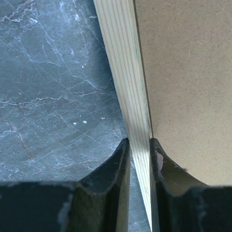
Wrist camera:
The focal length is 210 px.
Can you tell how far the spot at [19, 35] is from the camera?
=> 11.8 cm
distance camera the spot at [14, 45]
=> 12.2 cm
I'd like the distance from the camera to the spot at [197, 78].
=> 13.0 cm
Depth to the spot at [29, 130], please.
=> 16.3 cm
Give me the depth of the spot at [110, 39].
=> 10.7 cm
